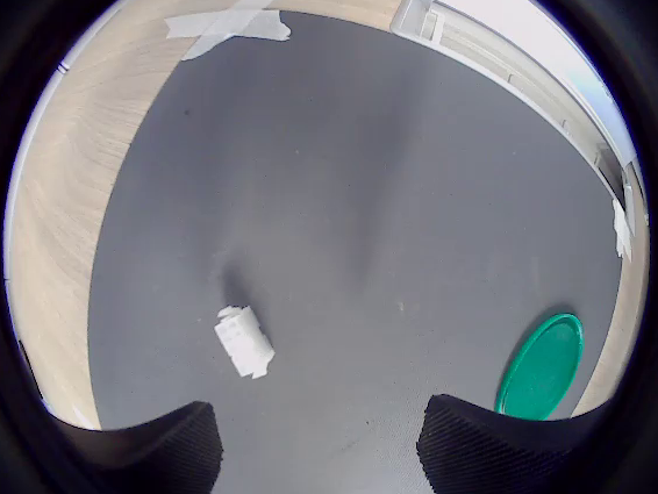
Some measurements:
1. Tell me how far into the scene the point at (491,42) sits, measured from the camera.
0.173 m from the camera.
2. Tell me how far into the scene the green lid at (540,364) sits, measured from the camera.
0.136 m from the camera.
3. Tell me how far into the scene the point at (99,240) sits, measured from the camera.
0.138 m from the camera.
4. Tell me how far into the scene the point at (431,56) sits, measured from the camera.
0.146 m from the camera.
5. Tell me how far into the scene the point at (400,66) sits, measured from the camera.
0.145 m from the camera.
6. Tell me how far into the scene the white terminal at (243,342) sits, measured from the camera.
0.117 m from the camera.
